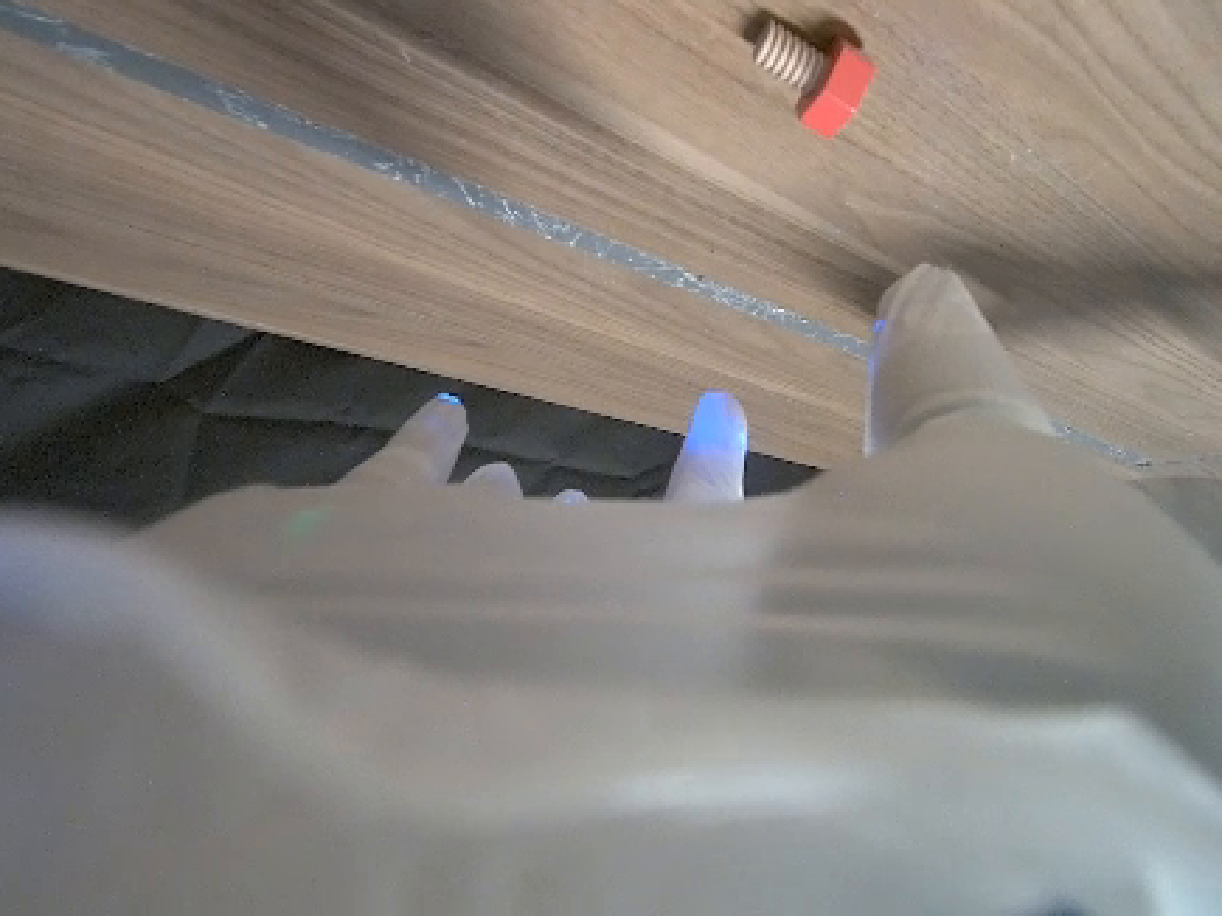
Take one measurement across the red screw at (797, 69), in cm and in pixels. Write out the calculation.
Real size: about 3.5 cm
Edge pixels: (756, 48), (861, 101)
Apparent size = sqrt((861 - 756)^2 + (101 - 48)^2) = 118 px
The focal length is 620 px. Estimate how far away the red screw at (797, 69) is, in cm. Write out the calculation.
Depth = focal length * real size / apparent size = 620 * 3.5 / 118 = 18.4 cm
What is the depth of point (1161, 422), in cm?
53.8
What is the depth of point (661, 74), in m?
0.208
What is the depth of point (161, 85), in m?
0.227
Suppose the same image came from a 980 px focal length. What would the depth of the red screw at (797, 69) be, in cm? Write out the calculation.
Depth = focal length * real size / apparent size = 980 * 3.5 / 118 = 29.1 cm
